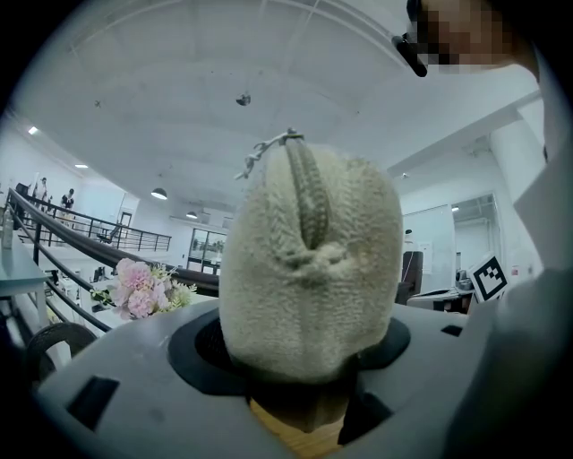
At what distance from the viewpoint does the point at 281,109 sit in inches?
76.85

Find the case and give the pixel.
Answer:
(309, 270)

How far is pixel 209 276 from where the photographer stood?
1.375 feet

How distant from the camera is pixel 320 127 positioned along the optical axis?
224.0 centimetres

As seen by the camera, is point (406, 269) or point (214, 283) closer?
point (214, 283)

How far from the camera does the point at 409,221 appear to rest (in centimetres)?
241.3

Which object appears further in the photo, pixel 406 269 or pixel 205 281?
pixel 406 269

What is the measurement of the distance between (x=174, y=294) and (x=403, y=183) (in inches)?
133.02

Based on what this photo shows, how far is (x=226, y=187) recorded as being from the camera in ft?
14.49

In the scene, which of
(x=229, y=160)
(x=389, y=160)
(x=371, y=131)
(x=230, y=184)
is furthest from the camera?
(x=230, y=184)

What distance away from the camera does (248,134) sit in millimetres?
2491

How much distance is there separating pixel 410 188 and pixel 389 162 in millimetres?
1788

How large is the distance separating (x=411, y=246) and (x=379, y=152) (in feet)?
3.81

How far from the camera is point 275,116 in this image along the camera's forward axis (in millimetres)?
2089

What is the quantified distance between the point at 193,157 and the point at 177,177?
1.36 m

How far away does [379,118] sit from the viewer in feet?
4.27

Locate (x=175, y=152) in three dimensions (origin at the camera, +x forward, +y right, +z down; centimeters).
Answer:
(276.2, -305.3, -205.8)

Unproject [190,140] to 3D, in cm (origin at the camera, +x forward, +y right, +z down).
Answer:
(248.6, -235.6, -211.8)
